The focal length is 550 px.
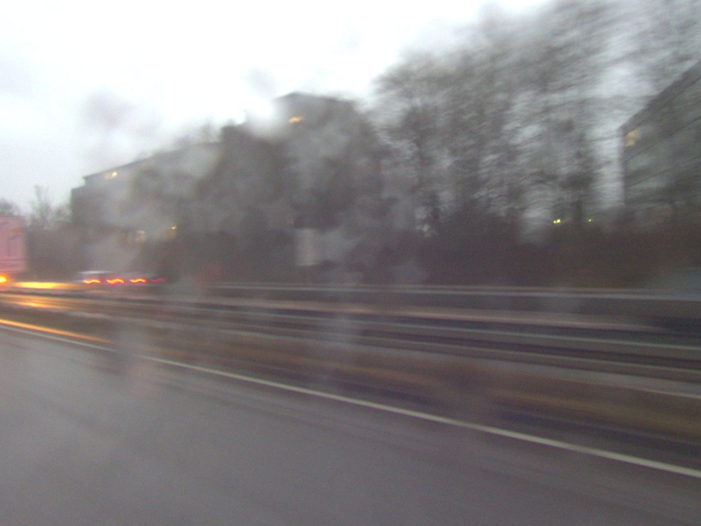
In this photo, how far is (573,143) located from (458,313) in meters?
21.6

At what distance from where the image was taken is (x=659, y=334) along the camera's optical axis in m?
5.62

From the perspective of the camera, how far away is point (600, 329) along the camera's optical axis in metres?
6.05

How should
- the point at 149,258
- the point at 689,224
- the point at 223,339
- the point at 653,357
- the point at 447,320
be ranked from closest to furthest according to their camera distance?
the point at 653,357
the point at 447,320
the point at 223,339
the point at 689,224
the point at 149,258

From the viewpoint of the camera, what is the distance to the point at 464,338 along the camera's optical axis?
6.41 m

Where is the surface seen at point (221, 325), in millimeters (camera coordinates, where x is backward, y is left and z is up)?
(-9888, 2289, -1074)

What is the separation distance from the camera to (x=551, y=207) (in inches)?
1141

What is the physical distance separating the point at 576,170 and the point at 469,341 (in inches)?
960

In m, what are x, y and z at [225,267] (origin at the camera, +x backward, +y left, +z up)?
(-43.27, 9.75, -0.37)

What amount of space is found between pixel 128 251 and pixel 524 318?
206ft

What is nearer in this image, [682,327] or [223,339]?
[682,327]

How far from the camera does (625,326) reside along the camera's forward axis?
220 inches

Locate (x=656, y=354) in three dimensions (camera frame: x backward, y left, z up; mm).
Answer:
(-4966, -2822, -817)

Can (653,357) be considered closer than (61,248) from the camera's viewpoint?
Yes

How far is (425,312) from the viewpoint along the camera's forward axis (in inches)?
282

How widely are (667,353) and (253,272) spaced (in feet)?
134

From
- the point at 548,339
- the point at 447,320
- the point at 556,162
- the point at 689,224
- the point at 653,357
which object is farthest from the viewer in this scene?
the point at 556,162

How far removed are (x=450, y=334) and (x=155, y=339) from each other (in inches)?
279

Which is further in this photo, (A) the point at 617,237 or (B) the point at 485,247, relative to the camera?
(B) the point at 485,247

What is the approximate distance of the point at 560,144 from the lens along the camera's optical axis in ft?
85.8

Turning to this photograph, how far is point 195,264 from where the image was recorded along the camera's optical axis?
150 feet

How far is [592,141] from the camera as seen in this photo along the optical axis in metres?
24.7

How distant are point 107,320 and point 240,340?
15.5ft
